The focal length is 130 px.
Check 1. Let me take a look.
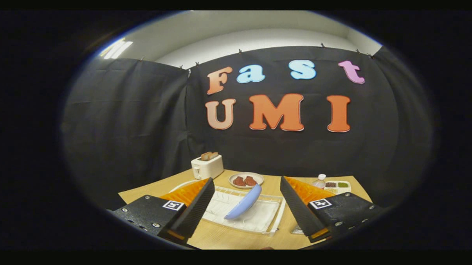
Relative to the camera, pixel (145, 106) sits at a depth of 82.1 cm.
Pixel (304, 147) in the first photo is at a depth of 66.8 cm.
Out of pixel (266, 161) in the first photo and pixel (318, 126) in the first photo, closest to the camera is pixel (318, 126) in the first photo.
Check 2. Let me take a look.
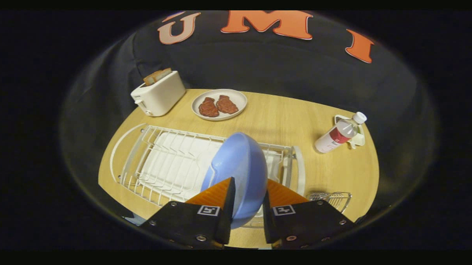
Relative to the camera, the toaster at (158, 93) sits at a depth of 35.3 cm.
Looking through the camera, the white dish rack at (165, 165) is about 29.8 cm away.
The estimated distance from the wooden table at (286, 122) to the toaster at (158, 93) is 45.0 cm.
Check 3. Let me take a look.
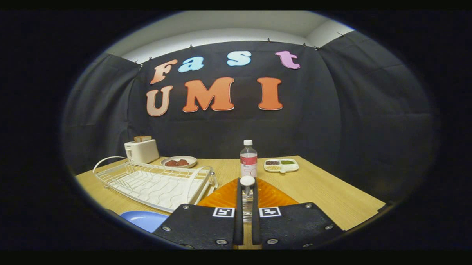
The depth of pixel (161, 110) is 80.7 cm.
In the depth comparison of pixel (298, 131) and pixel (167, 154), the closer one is pixel (298, 131).
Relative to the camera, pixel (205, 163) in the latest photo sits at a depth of 61.6 cm.
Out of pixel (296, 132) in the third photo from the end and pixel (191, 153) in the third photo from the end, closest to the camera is pixel (296, 132) in the third photo from the end.
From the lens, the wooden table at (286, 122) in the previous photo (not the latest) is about 37.7 cm away.
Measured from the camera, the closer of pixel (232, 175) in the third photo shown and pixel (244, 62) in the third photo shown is pixel (232, 175) in the third photo shown.
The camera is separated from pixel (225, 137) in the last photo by 77.0 cm.
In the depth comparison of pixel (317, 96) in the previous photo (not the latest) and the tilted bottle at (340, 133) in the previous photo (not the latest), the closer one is the tilted bottle at (340, 133) in the previous photo (not the latest).
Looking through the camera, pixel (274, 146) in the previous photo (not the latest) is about 25.5 cm away.
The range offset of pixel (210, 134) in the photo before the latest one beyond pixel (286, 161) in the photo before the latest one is 8.6 cm.
